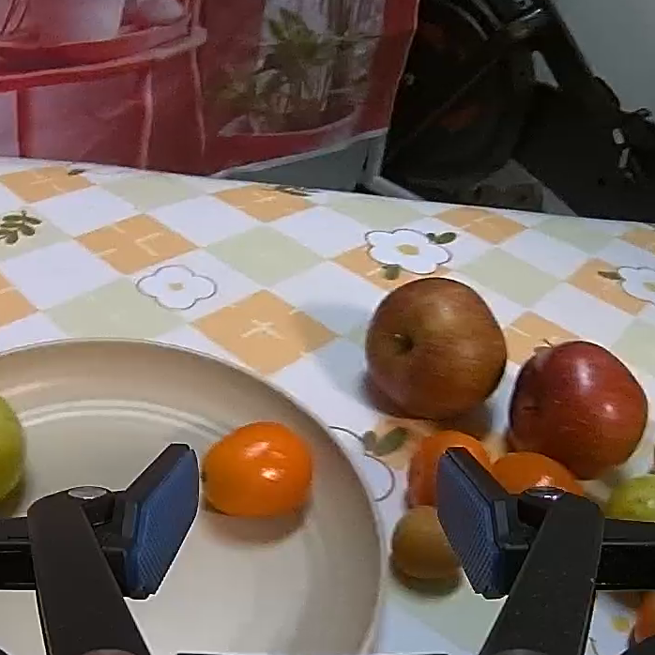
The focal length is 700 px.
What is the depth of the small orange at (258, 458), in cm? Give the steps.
Physical size ≈ 3.7 cm
Endpoints: (256, 520), (260, 420)
Size in pixels = sqrt((260 - 256)^2 + (520 - 420)^2) = 100 px
Distance from the camera = focal length * physical size / size in pixels = 700 * 3.7 / 100 = 25.9 cm
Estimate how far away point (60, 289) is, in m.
0.364
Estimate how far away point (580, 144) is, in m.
1.271
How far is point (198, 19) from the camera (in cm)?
94.8
